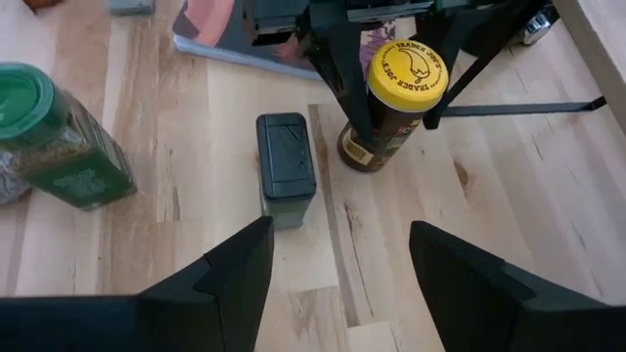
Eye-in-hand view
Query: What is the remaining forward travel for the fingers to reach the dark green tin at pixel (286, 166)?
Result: ~0.082m.
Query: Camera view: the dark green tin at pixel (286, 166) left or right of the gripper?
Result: Left.
